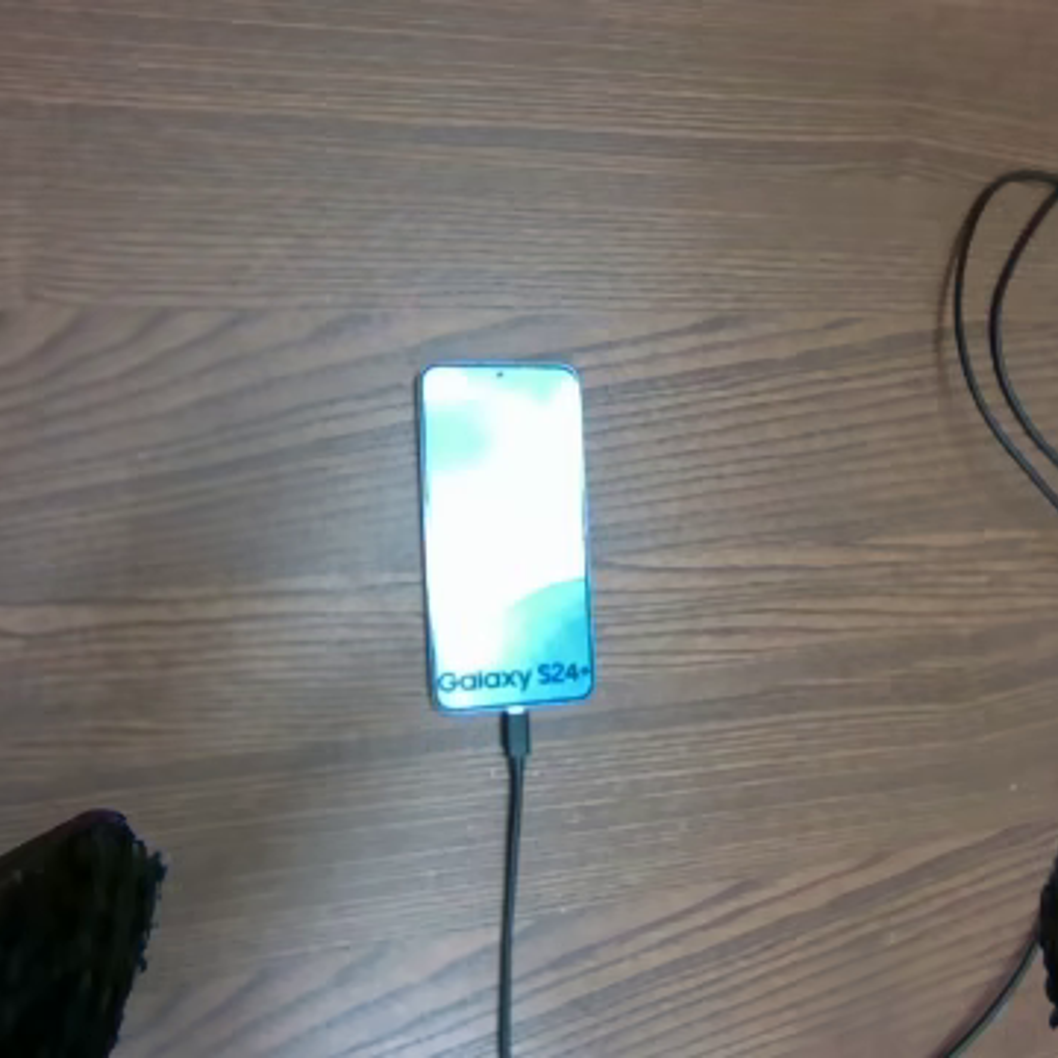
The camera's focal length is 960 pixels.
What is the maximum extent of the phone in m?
About 0.16 meters.
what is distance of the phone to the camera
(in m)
About 0.45 meters.
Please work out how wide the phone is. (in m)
About 0.08 meters.
